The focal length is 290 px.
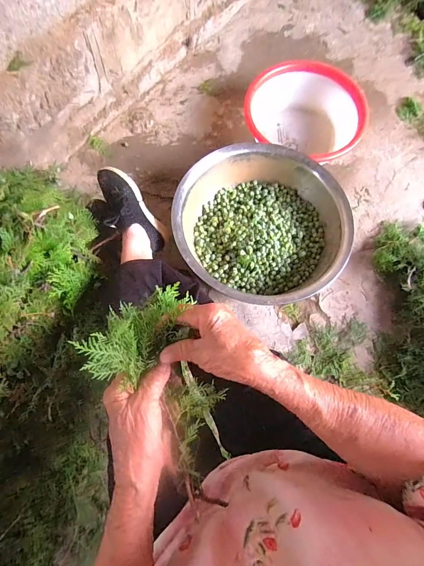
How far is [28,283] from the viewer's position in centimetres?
62.8

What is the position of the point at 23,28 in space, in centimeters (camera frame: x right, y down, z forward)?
(-44.9, -60.7, 70.0)

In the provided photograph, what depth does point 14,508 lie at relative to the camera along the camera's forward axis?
60.3 cm

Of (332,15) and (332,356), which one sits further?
(332,15)

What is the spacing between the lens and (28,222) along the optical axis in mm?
606

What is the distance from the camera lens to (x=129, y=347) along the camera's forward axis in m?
0.31

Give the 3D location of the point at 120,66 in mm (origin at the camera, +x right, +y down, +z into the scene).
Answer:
(-286, -679, 921)

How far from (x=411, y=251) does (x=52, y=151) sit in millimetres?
1090

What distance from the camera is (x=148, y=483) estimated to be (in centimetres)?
26.5

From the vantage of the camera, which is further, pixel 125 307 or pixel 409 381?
pixel 409 381

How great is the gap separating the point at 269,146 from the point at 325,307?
475 mm

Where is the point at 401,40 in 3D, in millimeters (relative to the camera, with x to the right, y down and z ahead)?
(721, -921, 1116)

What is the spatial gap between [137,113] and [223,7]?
1.786 feet

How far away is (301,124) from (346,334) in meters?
0.71

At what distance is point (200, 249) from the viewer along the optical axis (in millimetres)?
837

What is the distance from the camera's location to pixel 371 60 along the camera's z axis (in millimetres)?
1097

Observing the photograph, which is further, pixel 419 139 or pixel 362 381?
pixel 419 139

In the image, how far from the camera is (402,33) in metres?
1.12

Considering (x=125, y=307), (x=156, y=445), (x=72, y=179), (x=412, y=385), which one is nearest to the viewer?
(x=156, y=445)

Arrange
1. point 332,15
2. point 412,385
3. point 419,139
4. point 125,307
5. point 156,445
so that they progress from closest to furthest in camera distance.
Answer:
point 156,445
point 125,307
point 412,385
point 419,139
point 332,15

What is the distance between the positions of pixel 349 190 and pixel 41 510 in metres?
1.18

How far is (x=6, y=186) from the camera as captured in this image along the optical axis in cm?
69.0

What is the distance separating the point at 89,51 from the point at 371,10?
3.685ft
